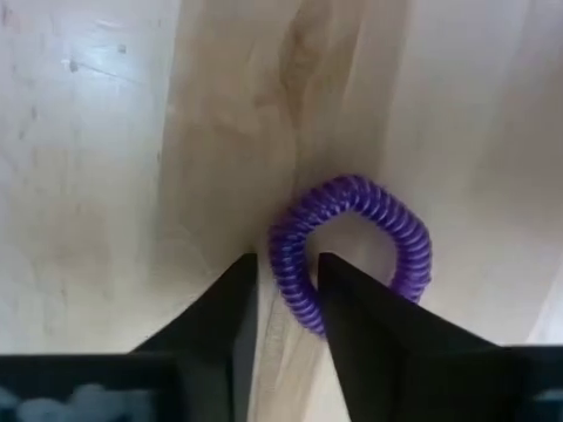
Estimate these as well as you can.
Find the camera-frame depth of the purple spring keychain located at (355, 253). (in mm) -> approx. 109 mm
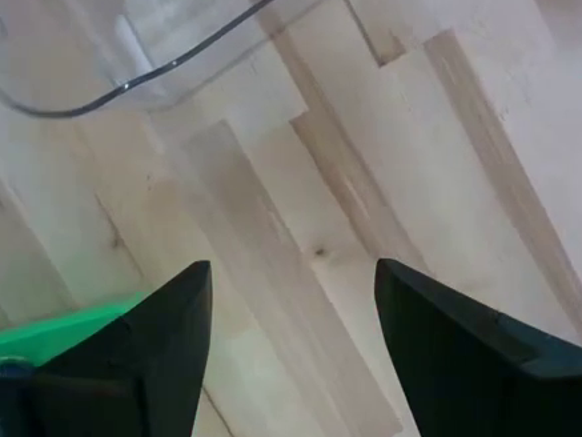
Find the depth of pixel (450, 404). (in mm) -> approx. 77 mm
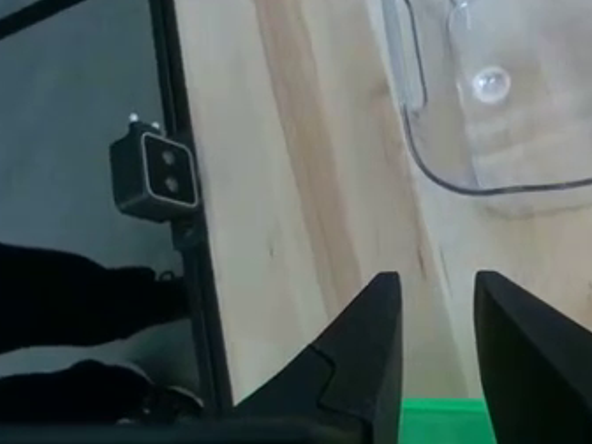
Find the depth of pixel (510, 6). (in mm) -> approx. 325 mm
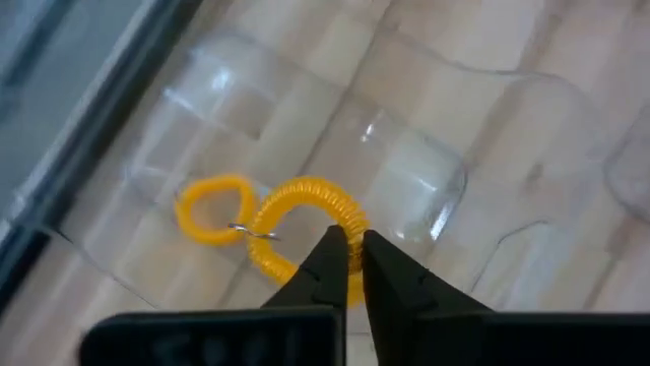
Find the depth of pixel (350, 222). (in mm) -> approx. 107 mm
